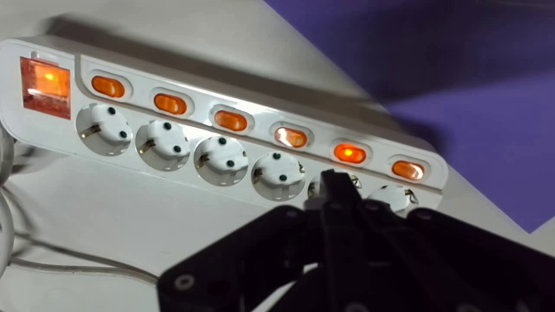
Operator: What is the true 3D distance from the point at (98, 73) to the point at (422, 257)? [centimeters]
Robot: Straight line: 21.6 cm.
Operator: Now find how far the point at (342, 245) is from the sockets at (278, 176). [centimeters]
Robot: I get 15.2 cm.
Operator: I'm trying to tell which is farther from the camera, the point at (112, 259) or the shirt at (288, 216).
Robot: I don't see any shirt in this image.
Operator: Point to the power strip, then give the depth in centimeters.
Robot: (256, 150), 22.0 cm
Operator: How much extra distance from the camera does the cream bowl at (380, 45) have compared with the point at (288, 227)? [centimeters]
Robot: I don't see a cream bowl.
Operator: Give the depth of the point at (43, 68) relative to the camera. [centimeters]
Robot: Around 20.9 cm.
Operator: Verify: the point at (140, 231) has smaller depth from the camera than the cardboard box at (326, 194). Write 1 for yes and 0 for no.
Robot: No cardboard box in view, so I can't say.
